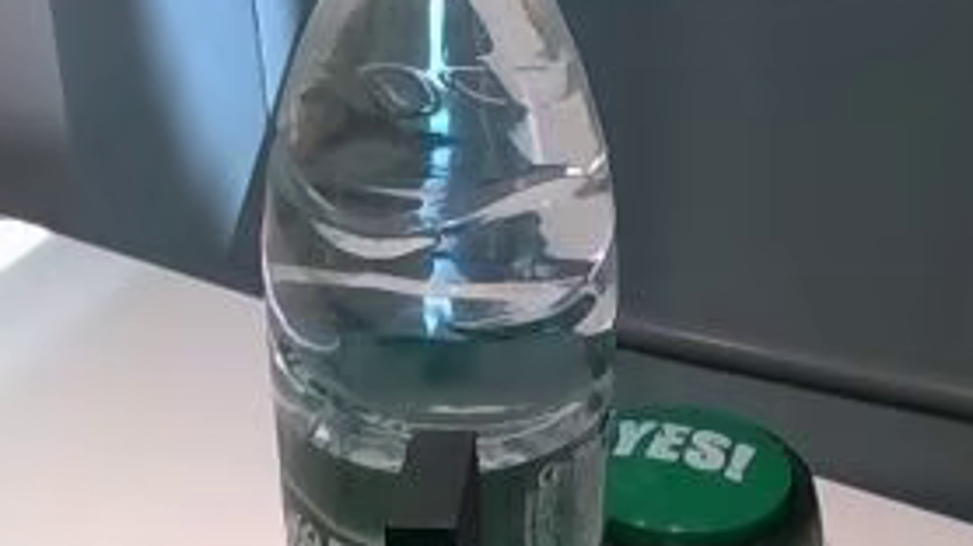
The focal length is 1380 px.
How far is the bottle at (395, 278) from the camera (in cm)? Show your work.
Physical size ~ 5.4 cm
Endpoints: (264, 278), (614, 278)
Size in the image = 614 - 264 = 350 px
Depth = focal length * physical size / size in the image = 1380 * 5.4 / 350 = 21.3 cm
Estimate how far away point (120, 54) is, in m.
0.634
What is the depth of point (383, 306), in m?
0.203
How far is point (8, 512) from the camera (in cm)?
39.6
